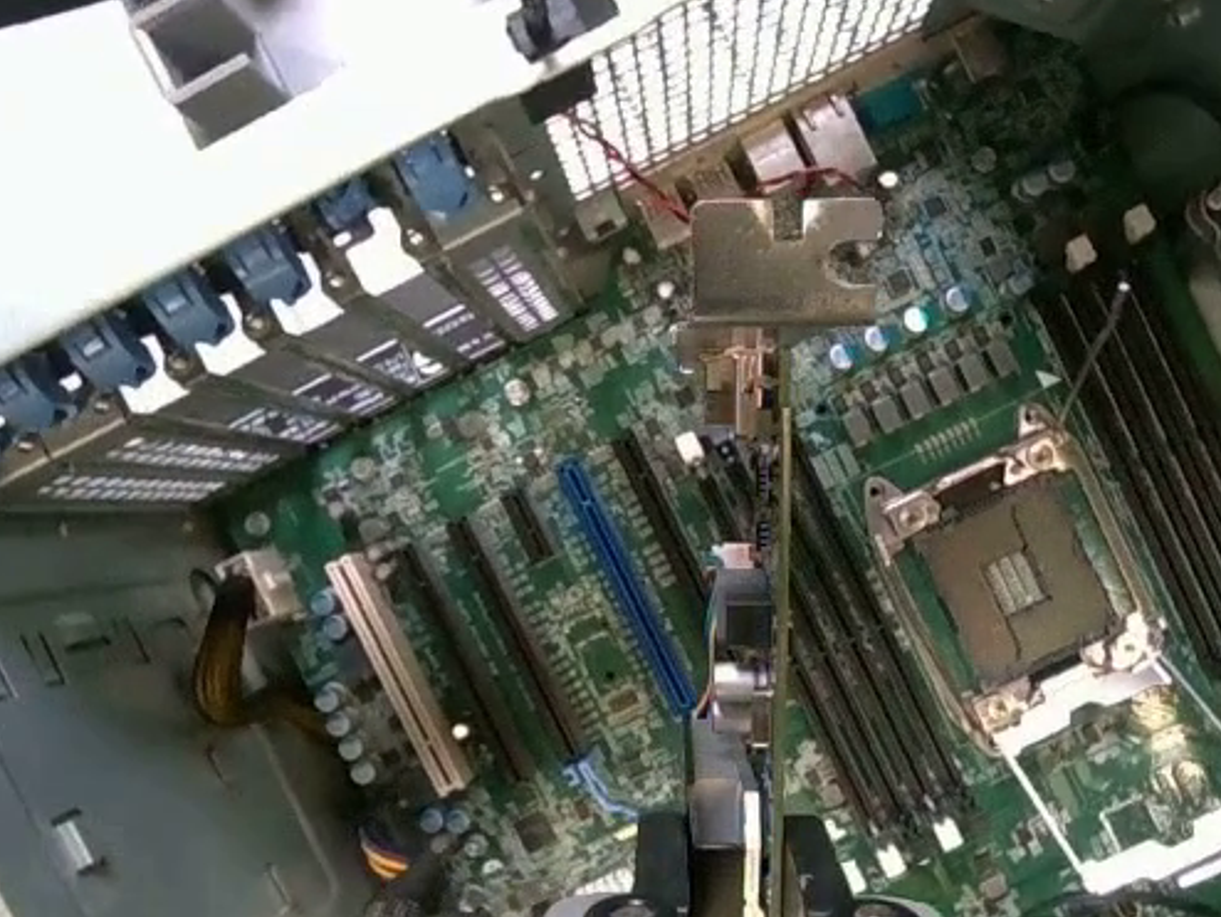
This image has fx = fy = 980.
**Select right or left: which way should the processor chip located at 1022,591 move to be centred horizontally in this photo?
[A] left
[B] right**
[A]

**width of the processor chip less than 1 inch?
[A] No
[B] Yes**
[A]

**where is the motherboard located at 1029,527 relative to the processor chip located at 1022,591 in camera left/right, up/down, forward/back terms?
[A] 0.1 inches to the right, 0.8 inches down, 0.1 inches back
[B] 0.1 inches to the right, 0.8 inches up, 0.1 inches back**
[B]

